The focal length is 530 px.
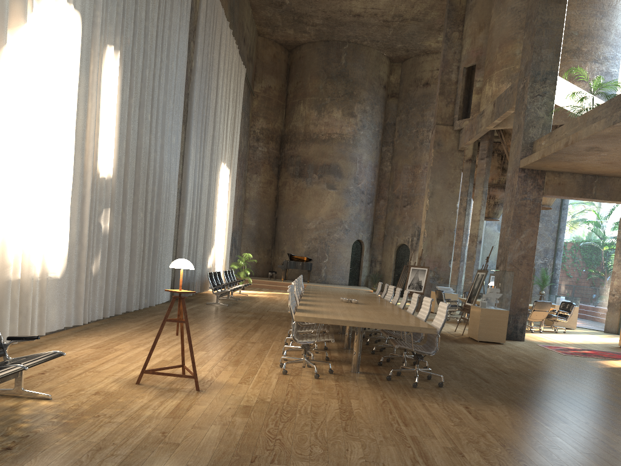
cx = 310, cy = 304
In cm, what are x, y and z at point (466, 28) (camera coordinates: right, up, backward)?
(531, 943, -1820)

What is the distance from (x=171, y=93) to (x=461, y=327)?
9.06 meters

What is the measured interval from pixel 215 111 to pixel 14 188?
11277 millimetres

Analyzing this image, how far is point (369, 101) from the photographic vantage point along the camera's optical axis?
997 inches

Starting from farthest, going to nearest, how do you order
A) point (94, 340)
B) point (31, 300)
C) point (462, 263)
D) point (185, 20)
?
point (462, 263), point (185, 20), point (94, 340), point (31, 300)

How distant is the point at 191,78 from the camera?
1388cm

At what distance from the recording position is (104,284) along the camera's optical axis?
8860 millimetres

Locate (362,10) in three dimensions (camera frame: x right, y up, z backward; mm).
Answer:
(2107, 11849, -21411)

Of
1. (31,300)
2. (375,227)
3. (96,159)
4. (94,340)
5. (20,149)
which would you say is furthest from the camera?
(375,227)

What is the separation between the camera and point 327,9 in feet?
71.0

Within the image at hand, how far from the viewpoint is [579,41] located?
14230 millimetres

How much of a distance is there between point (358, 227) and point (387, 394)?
67.7ft

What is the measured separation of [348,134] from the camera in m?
25.0

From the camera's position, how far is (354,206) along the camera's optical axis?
1007 inches

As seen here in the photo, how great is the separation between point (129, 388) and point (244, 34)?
19.8 metres

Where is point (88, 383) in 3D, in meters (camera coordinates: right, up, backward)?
(-2.17, -0.76, -5.20)

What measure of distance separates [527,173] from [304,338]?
797 centimetres

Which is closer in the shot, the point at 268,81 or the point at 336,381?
the point at 336,381

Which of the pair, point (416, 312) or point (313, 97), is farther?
point (313, 97)

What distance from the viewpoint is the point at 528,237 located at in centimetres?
1198

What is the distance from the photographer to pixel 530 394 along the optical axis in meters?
6.58

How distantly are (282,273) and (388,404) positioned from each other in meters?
18.7

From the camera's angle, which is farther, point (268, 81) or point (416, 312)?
point (268, 81)
